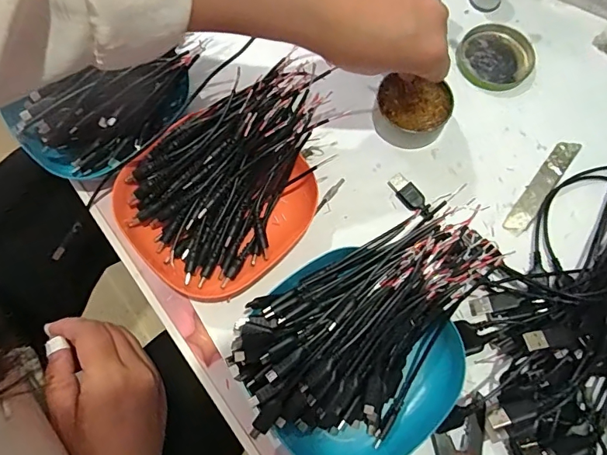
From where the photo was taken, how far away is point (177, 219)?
1.160 ft

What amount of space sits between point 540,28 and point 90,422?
0.51 m

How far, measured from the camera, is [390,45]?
0.29 m

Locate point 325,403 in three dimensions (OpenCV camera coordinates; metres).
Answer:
(0.015, 0.117, 0.303)

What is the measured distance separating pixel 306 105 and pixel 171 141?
110mm

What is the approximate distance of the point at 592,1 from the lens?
44.2cm

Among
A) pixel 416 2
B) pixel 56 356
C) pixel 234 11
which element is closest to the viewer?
pixel 234 11

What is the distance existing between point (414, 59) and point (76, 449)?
13.20 inches

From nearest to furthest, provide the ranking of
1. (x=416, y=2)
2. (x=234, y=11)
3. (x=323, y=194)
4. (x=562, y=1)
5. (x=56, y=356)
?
(x=234, y=11)
(x=416, y=2)
(x=56, y=356)
(x=323, y=194)
(x=562, y=1)

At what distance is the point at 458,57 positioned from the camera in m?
0.43

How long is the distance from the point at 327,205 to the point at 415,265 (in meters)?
0.10

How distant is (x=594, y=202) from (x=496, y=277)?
11.2cm

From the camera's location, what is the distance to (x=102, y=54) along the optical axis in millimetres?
261

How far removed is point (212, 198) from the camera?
0.35 m

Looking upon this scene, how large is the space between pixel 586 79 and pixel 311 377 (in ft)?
1.19

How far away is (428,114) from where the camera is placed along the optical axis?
1.264 ft

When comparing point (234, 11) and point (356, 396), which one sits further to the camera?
point (356, 396)

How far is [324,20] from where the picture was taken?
0.27m

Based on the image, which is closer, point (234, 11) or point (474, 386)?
point (234, 11)

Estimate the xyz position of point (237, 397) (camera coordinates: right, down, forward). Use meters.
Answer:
(-0.048, 0.124, 0.334)

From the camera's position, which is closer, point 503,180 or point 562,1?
point 503,180

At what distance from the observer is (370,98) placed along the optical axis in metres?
0.41

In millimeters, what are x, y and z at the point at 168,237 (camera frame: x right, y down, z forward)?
(-105, 8, 355)
